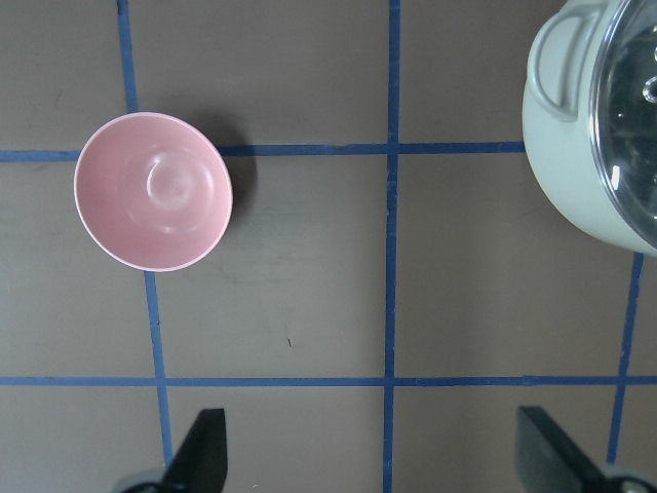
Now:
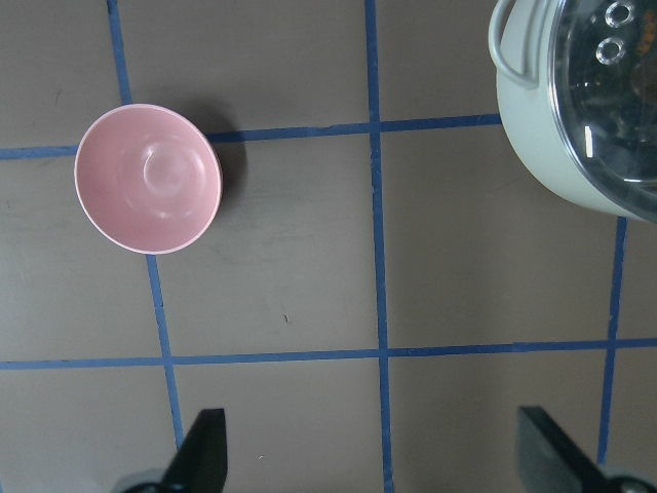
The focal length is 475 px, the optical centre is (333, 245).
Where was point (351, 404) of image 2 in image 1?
[352, 433]
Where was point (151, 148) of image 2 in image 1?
[157, 158]
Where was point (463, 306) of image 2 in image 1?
[474, 336]
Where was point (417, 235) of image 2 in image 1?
[430, 262]
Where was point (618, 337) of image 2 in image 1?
[629, 374]
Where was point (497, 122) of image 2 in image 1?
[520, 150]
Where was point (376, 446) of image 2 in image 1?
[376, 478]
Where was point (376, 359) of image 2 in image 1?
[381, 388]
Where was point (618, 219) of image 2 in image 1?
[635, 255]
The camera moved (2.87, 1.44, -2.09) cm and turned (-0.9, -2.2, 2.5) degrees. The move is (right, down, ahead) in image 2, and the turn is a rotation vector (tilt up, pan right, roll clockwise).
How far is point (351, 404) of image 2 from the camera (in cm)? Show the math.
Same point in image 1: (352, 433)
Lens distortion: small
Corrected for the turn = (352, 433) rotated by (0.9, 2.2, -2.5) degrees = (378, 424)
Disparity in x = 378 - 351 = 27 px
Pixels from centre = 378 - 333 = 45 px
Depth = (focal length * move right - pixels from centre * move ahead) / disparity = (475 * 2.87 - 45 * (-2.09)) / 27 = (1363.25 - (-94.05)) / 27 = 1457.3 / 27 = 54.0 cm
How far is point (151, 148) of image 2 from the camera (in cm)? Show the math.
Same point in image 1: (157, 158)
Lens distortion: small
Corrected for the turn = (157, 158) rotated by (0.9, 2.2, -2.5) degrees = (173, 159)
Disparity in x = 173 - 151 = 22 px
Pixels from centre = 173 - 333 = -160 px
Depth = (focal length * move right - pixels from centre * move ahead) / disparity = (475 * 2.87 - (-160) * (-2.09)) / 22 = (1363.25 - 334.4) / 22 = 1028.85 / 22 = 46.8 cm
